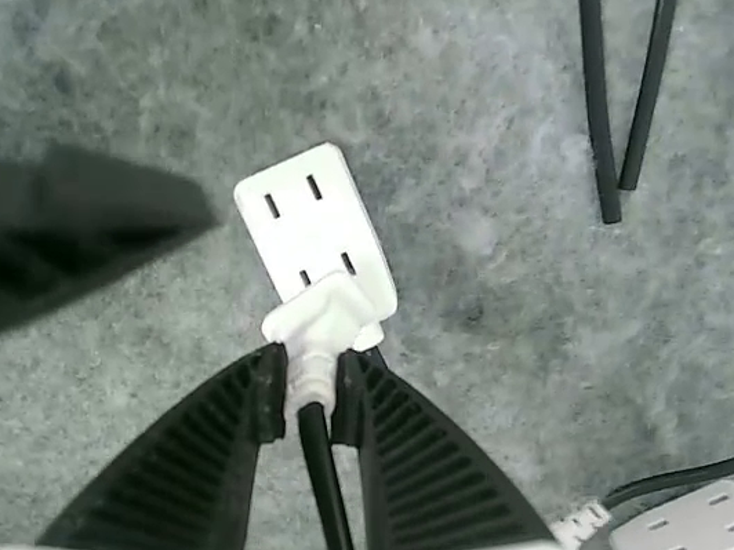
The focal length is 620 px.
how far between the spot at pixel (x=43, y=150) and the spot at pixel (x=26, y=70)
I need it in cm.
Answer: 2.1 cm
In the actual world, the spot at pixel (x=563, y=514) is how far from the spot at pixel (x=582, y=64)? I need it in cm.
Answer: 15.3 cm
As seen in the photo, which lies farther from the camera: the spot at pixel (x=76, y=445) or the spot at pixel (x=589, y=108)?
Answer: The spot at pixel (x=76, y=445)
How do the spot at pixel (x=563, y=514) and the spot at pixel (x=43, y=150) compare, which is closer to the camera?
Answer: The spot at pixel (x=43, y=150)
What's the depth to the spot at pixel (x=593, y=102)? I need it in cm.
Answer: 17.4 cm
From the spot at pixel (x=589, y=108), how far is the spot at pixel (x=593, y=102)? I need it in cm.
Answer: 0.2 cm
